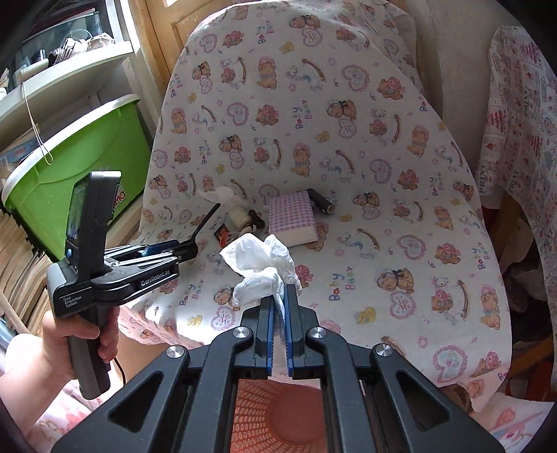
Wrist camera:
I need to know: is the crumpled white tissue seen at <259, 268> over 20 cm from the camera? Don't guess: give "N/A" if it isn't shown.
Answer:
no
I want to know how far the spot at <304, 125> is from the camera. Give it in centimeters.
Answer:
25.9 cm
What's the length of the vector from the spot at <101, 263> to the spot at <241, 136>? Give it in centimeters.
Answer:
24.9 cm
